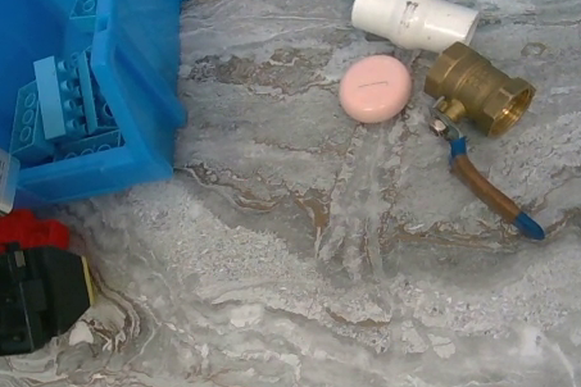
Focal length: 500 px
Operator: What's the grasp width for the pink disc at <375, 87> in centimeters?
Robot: 5 cm
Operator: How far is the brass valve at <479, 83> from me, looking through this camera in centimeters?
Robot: 30 cm
